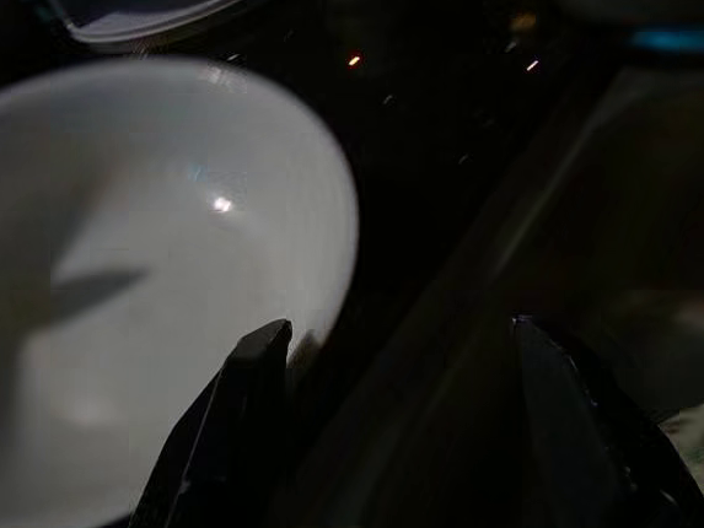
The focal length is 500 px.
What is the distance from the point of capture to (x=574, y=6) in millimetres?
265

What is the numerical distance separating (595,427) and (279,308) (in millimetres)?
98

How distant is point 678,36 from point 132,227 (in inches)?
10.95

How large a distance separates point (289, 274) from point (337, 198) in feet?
0.103

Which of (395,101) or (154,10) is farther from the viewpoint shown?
(154,10)

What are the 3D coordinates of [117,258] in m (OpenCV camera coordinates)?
(-0.082, -0.002, 0.174)

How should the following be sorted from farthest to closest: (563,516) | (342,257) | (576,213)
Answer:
1. (576,213)
2. (342,257)
3. (563,516)

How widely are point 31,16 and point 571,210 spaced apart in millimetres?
510

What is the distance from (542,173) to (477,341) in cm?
9.3

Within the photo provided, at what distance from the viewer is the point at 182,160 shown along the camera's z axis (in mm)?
181

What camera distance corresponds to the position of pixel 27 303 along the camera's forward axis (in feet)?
0.545

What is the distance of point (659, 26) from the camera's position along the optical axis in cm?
24.7

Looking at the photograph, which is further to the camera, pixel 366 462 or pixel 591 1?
pixel 591 1

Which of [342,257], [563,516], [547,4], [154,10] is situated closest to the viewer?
[563,516]

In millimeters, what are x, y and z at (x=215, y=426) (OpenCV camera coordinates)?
(-20, 24, 75)

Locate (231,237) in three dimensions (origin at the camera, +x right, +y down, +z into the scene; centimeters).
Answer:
(-4.2, -0.9, 17.3)

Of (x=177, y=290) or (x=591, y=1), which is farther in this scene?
(x=591, y=1)

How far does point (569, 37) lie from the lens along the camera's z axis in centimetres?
25.8

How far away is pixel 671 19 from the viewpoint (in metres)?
0.241

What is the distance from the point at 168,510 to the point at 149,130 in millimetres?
146

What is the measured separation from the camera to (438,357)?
17.5 centimetres

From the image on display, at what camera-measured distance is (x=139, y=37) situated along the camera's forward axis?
39.9cm

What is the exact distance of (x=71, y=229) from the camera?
177 mm
